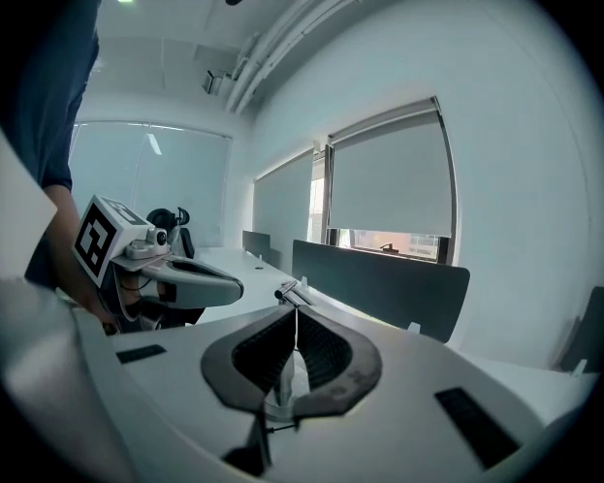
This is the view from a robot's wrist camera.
What's the range from the camera to the spot at pixel column 260, row 187? roughly 1.83 metres
Guess how far the spot at pixel column 216, row 119 is from the lens. roughly 1.53 metres
For this image, is the spot at pixel column 222, row 147 less than 3 metres away from the camera? Write 1 for yes and 0 for no. 1
Tell me which of the spot at pixel column 261, row 266 and the spot at pixel column 266, row 112 sits nearer to the lens. the spot at pixel column 261, row 266
How far does the camera sit from the spot at pixel column 265, row 168? roughly 1.59 metres
How far is the spot at pixel column 299, row 214 from where the picture was taken? roughly 1.17 metres
I want to know how far the spot at pixel column 222, row 147 is from the spot at pixel column 266, row 112. roughly 0.78 metres
The spot at pixel column 216, row 119 and the spot at pixel column 299, row 214: distance? roughly 1.97 metres
